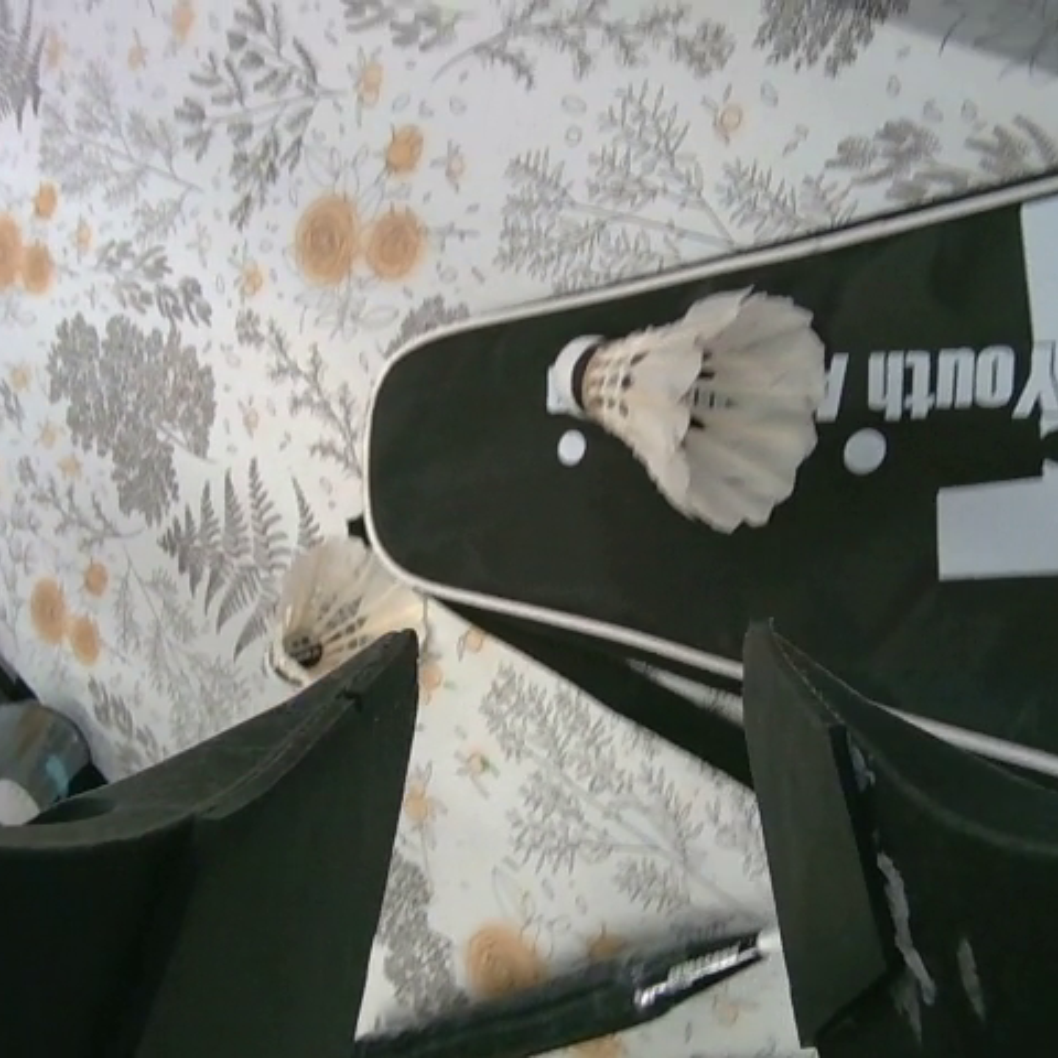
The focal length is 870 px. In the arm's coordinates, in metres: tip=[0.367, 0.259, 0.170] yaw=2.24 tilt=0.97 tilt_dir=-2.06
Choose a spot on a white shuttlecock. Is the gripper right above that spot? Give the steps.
White shuttlecock: at (642, 386)
Spot straight below the gripper: (803, 596)
Gap right in the picture ≈ -0.035 m
Gap up in the picture ≈ 0.060 m
Picture right, in the arm's axes = (cos(yaw), sin(yaw)) = (cos(2.24), sin(2.24)) = (-0.620, 0.784)
Picture up, in the arm's axes = (-sin(yaw), cos(yaw)) = (-0.784, -0.620)
Move = gap right × picture right + gap up × picture up = -0.035 × (-0.620, 0.784) + 0.060 × (-0.784, -0.620) = (-0.025, -0.065) m
Target = tip + move = (0.367, 0.259) + (-0.025, -0.065) = (0.342, 0.194) m
Length of the move = √((-0.025)² + (-0.065)²) = 0.070 m
Lined up (within 0.02 m)? 0.070 ≥ 0.02, so no
